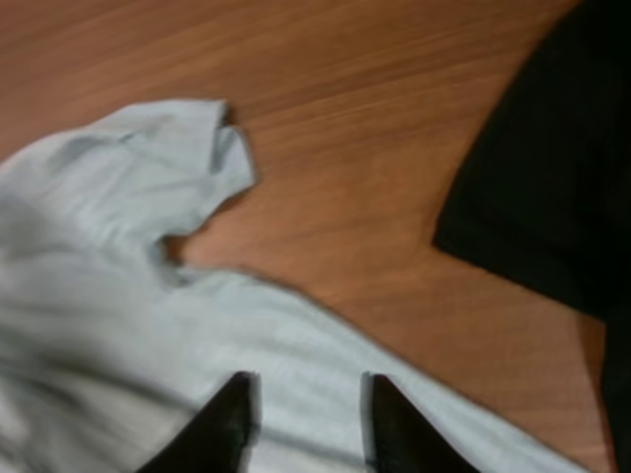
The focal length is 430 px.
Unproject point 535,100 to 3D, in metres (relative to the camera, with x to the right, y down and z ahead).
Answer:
(0.147, -0.091, 0.285)

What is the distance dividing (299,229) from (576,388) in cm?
21.1

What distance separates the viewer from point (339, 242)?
0.31m

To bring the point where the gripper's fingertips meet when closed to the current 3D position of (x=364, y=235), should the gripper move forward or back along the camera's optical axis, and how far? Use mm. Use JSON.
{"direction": "forward", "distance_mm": 212}

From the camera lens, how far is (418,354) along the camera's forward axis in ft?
0.96

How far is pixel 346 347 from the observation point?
305mm

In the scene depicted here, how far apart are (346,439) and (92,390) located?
21.0cm

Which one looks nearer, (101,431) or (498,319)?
(498,319)

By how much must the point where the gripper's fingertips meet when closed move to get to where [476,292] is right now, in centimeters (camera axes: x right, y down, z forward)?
(11.0, 0.3, 19.3)

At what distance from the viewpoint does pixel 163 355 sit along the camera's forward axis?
335 mm

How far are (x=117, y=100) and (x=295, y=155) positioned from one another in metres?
0.17

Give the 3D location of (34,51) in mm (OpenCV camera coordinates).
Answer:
(-258, -170, 384)

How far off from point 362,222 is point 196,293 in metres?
0.14

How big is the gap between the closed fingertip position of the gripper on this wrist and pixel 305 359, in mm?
222

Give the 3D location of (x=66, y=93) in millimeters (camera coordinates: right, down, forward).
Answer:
(-221, -127, 373)

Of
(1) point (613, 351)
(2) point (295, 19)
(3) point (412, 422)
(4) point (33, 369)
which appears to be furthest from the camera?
(4) point (33, 369)

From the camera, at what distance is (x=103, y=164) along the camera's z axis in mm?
359

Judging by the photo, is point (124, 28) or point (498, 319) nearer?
point (498, 319)

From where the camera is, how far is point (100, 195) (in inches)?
14.09

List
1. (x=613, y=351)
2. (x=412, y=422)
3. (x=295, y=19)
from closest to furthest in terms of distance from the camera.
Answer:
(x=412, y=422), (x=613, y=351), (x=295, y=19)

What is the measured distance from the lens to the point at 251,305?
322 mm

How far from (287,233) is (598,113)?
223 mm

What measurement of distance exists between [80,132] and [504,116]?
341 mm

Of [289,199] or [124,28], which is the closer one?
[289,199]

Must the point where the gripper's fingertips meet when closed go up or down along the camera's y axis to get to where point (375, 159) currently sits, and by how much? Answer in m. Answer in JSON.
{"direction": "up", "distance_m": 0.090}

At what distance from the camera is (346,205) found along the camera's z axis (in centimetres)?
31.2

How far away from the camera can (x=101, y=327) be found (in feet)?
1.14
